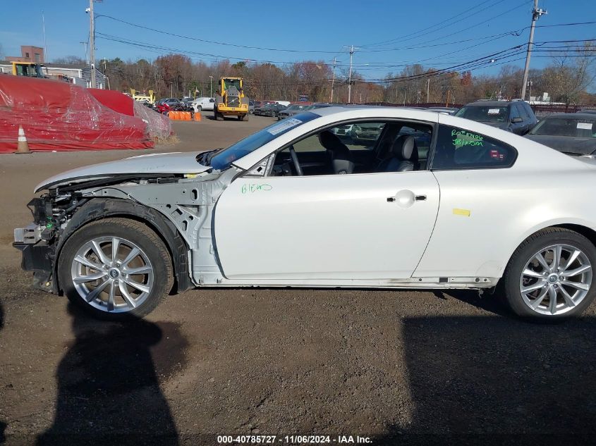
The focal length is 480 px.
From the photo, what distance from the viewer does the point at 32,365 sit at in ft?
10.6

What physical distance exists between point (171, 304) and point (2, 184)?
7060mm

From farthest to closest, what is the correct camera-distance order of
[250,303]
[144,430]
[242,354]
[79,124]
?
[79,124], [250,303], [242,354], [144,430]

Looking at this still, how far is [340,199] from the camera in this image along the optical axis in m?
3.64

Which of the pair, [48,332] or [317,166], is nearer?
[48,332]

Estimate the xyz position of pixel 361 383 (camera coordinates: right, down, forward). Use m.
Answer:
(0.42, 1.05, 3.16)

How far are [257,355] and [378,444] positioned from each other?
114 cm

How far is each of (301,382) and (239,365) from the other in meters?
0.47

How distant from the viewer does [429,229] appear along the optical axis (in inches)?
147

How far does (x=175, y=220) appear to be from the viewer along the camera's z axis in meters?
3.77

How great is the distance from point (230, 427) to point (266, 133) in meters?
2.55

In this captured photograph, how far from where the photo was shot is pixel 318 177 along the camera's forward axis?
12.3ft

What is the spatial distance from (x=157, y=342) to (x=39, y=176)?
27.1 ft

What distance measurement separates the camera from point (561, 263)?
3979 millimetres

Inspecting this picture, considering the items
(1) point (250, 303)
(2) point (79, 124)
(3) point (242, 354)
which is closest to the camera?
(3) point (242, 354)

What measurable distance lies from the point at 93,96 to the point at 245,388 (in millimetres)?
15529

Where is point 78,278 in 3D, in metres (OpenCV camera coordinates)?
(-1.72, 0.44, 3.78)

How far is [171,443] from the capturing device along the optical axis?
256cm

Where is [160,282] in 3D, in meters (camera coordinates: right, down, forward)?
(-1.08, 0.46, 3.78)

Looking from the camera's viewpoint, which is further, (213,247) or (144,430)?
(213,247)

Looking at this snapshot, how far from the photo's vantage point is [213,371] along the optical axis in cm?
325

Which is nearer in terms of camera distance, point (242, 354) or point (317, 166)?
point (242, 354)

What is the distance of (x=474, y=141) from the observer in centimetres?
393
